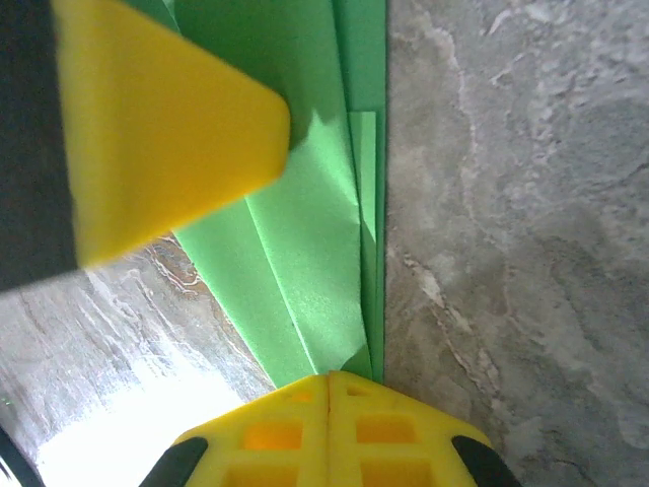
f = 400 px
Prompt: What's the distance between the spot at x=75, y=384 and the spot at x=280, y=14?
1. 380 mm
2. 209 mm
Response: 2

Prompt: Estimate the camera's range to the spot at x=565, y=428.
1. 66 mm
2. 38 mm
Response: 1

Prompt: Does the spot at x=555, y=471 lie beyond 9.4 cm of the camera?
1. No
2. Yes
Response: 1

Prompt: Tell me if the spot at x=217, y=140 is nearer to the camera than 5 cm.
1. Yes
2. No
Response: 2

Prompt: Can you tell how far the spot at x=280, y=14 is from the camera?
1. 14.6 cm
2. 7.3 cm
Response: 2

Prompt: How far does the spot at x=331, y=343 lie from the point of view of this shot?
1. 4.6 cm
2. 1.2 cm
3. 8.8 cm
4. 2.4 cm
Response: 3

